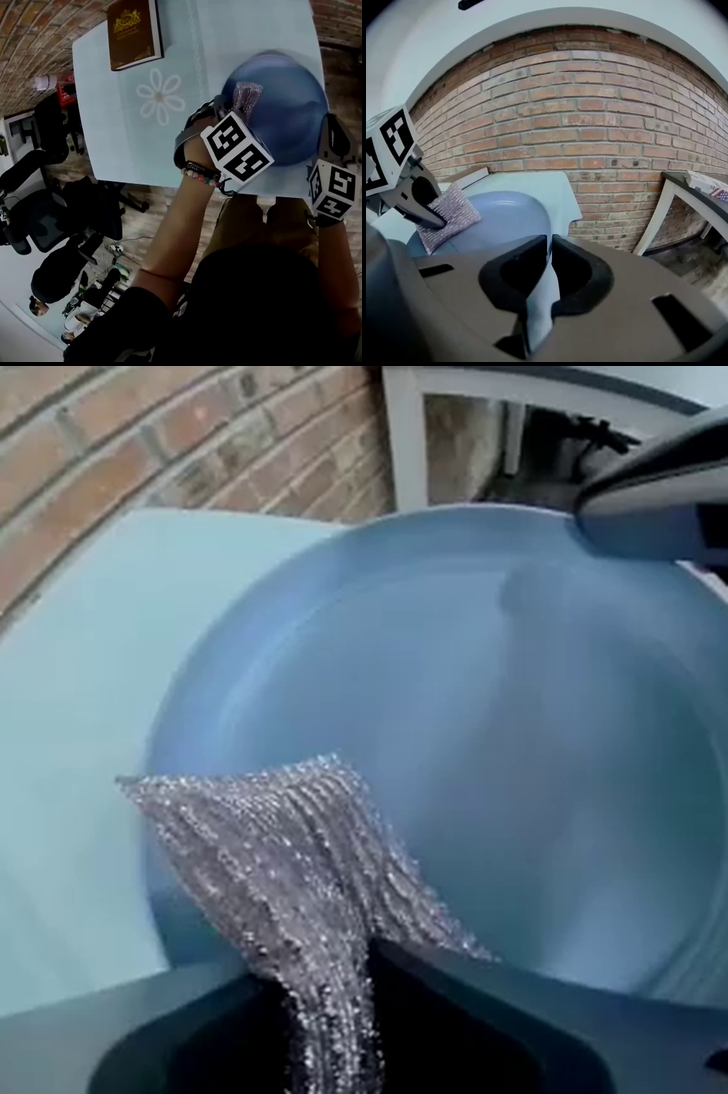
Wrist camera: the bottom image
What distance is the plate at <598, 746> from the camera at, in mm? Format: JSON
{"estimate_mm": 144}

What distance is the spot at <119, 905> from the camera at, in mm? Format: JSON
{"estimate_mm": 146}

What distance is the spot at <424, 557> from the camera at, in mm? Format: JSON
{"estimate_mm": 178}

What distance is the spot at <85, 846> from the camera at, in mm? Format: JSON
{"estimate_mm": 161}

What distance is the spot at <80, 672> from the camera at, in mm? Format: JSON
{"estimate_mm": 220}

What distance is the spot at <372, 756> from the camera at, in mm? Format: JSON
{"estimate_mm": 154}

